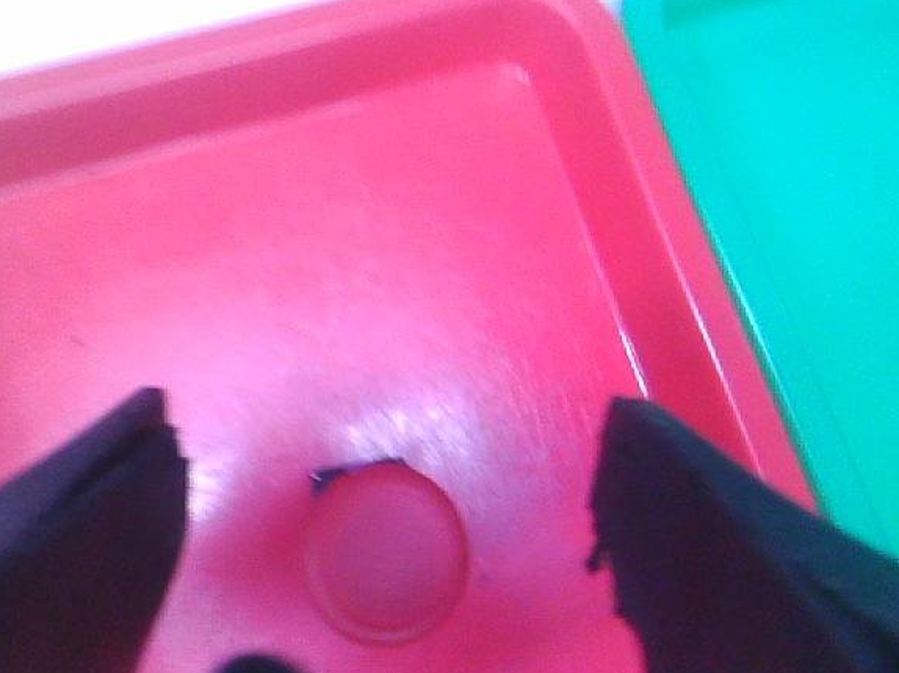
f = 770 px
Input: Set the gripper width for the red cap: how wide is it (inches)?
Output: 1.5 inches
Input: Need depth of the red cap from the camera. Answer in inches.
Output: 6.6 inches
